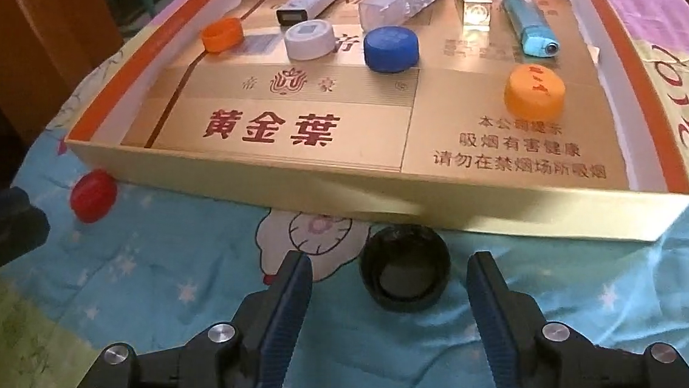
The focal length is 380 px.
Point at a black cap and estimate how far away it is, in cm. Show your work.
Pixel: (405, 273)
Edge pixels: (359, 268), (450, 268)
Size in pixels = 450 - 359 = 91 px
Real size ~ 3.1 cm
Distance = focal length * real size / size in pixels = 380 * 3.1 / 91 = 12.9 cm
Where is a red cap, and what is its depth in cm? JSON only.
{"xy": [93, 194], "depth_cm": 15.3}
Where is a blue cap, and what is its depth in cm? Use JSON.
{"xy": [390, 47], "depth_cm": 18.5}
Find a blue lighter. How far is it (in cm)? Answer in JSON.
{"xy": [530, 28], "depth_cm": 19.5}
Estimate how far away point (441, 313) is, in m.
0.118
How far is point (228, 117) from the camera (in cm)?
18.8
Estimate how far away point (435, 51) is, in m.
0.203
